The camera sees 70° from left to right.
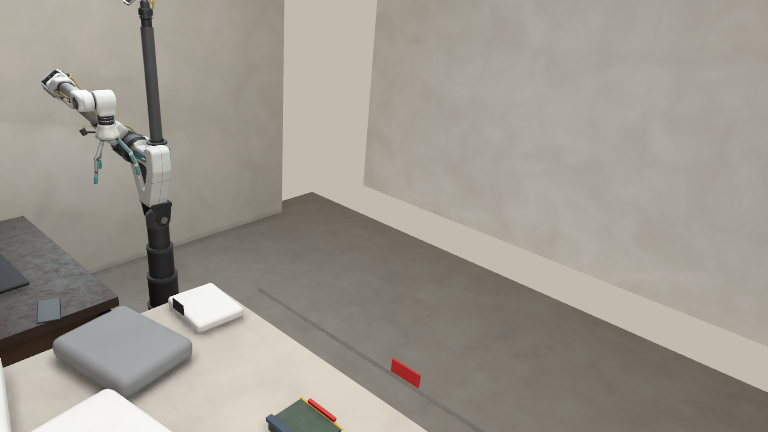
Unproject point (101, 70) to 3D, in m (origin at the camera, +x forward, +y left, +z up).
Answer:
(3.681, 1.894, 0.976)

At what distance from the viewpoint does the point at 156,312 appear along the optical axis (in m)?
2.393

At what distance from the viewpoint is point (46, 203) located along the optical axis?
3692mm

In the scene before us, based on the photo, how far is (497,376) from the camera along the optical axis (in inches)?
134.89

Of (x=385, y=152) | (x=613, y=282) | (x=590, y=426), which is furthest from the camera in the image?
(x=385, y=152)

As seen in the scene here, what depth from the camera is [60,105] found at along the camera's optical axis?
3560mm

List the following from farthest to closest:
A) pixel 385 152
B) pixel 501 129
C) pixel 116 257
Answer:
pixel 385 152 > pixel 501 129 > pixel 116 257

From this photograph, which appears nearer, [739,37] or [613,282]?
[739,37]

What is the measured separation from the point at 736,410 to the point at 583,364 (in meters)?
0.896

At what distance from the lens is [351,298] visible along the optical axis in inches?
161.14

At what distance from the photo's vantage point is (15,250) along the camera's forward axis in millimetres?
2822

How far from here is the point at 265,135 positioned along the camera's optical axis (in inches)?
193.99

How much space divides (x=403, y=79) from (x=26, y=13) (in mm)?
3235

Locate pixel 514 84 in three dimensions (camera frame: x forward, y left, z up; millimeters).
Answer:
(4745, -1128, 1137)

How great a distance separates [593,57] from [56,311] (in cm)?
393.8

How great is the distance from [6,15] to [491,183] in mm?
3851

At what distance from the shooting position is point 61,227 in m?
3.820

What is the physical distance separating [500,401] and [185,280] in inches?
95.61

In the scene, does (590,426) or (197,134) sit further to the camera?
(197,134)

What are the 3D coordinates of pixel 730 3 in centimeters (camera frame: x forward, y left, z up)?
(360.8, -227.7, 139.7)

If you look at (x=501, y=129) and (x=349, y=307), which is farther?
(x=501, y=129)

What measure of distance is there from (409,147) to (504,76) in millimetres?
1296

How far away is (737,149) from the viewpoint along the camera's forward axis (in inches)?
149.36
